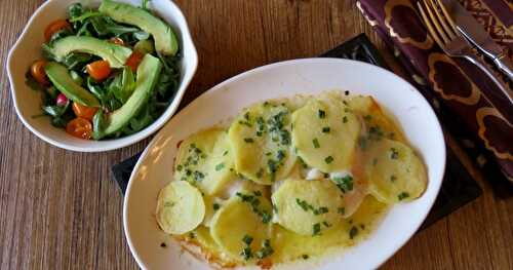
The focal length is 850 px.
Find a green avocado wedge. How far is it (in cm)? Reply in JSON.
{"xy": [91, 48], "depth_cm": 70.6}
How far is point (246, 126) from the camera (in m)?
0.69
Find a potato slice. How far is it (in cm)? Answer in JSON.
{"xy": [263, 143], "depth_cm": 68.3}
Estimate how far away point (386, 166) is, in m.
0.68
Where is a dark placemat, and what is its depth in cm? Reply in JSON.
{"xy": [454, 169], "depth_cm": 69.7}
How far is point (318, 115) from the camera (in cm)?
67.9
